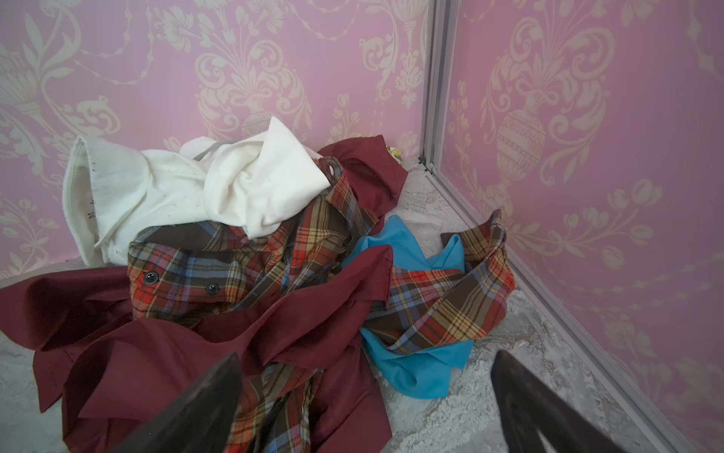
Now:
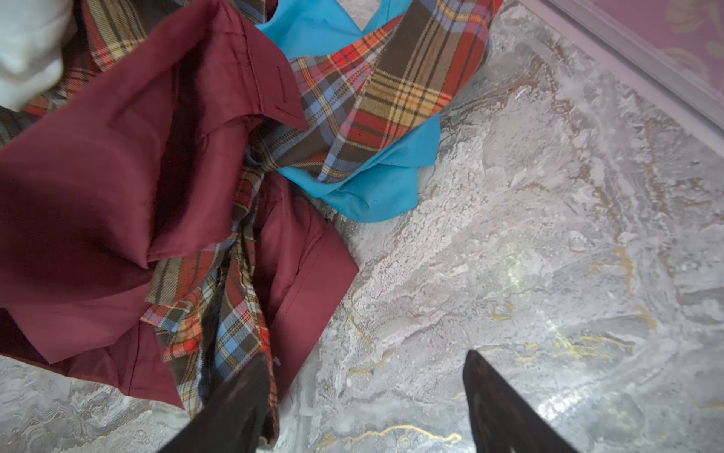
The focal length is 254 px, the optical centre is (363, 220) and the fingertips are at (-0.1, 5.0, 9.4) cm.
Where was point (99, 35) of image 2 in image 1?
[309, 222]
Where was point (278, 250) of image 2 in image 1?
[334, 390]
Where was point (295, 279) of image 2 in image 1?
[344, 422]
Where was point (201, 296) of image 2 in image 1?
[262, 406]
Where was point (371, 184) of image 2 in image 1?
[420, 366]
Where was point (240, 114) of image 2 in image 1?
[378, 299]
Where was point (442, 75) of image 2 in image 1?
[482, 318]
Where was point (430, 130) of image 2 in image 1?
[467, 345]
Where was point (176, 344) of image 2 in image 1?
[227, 445]
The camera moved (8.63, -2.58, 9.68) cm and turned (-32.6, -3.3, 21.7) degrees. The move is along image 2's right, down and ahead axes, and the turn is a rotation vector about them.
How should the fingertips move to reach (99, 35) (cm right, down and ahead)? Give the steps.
Match in image 1: (309, 222)
Lens distortion: small
With the camera's turn undone = (309, 222) rotated by (32.6, 3.3, -21.7) degrees = (292, 88)
Disparity in x = 292 − 99 = 193 px
Pixels from centre = 292 − 363 = -71 px
Depth = (focal length × move right − pixels from centre × move ahead) / disparity = (254 × 8.63 − (-71) × 9.68) / 193 = (2192.02 − (-687.28)) / 193 = 2879.3 / 193 = 14.9 cm
Right of the camera ≈ -15.5 cm
Down from the camera ≈ -10.2 cm
From the fingertips = (right, down, depth) − fingertips = (-15.5, -10.2, 14.9) − (-0.1, 5.0, 9.4) = (-15.4, -15.2, 5.5) cm
If I closed now, would that point be between the fingertips? no
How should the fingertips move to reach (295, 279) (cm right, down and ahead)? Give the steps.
Match in image 1: (344, 422)
Lens distortion: small
With the camera's turn undone = (344, 422) rotated by (32.6, 3.3, -21.7) degrees = (397, 241)
Disparity in x = 397 − 295 = 102 px
Pixels from centre = 397 − 363 = 34 px
Depth = (focal length × move right − pixels from centre × move ahead) / disparity = (254 × 8.63 − 34 × 9.68) / 102 = (2192.02 − 329.12) / 102 = 1862.9 / 102 = 18.3 cm
Right of the camera ≈ -4.9 cm
Down from the camera ≈ 4.0 cm
From the fingertips = (right, down, depth) − fingertips = (-4.9, 4.0, 18.3) − (-0.1, 5.0, 9.4) = (-4.8, -1.0, 8.9) cm
If I closed now, would that point be between the fingertips? no
